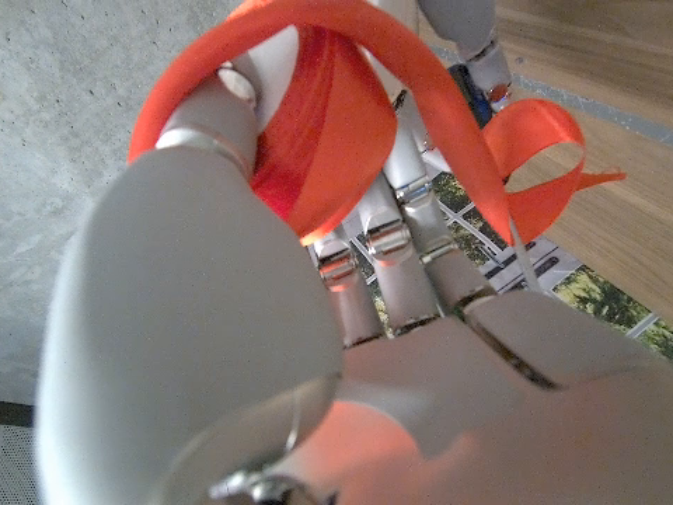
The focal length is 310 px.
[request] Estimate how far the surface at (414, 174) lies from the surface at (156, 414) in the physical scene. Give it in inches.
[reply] Roughly 4.4in.
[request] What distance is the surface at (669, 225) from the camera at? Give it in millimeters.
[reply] Roughly 415mm.
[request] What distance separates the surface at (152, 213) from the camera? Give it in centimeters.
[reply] Roughly 5.4cm.
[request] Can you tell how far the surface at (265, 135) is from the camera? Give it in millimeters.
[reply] Roughly 98mm.
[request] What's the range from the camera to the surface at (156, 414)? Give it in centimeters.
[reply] Roughly 4.0cm.
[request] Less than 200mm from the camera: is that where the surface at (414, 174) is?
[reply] Yep.
